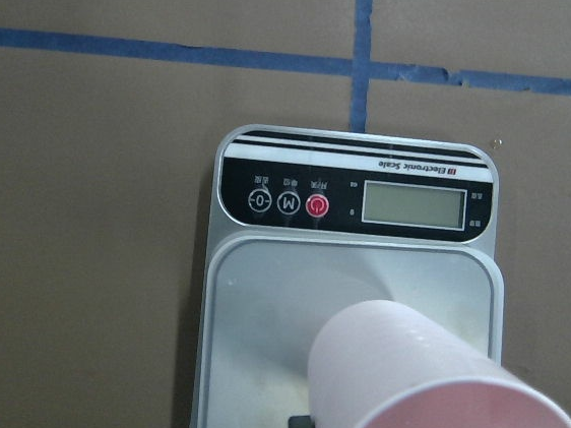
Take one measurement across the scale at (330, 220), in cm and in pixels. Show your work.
Real size: about 14.7 cm
Edges: (205, 276), (502, 303)
Size in the image = sqrt((502 - 205)^2 + (303 - 276)^2) = 298 px
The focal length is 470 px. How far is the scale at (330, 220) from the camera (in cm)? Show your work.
Distance = focal length * real size / size in the image = 470 * 14.7 / 298 = 23.2 cm
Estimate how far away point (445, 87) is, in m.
0.269
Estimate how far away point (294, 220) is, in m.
0.240
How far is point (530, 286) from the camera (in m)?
0.270
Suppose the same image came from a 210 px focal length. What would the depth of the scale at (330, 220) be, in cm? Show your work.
Distance = focal length * real size / size in the image = 210 * 14.7 / 298 = 10.4 cm
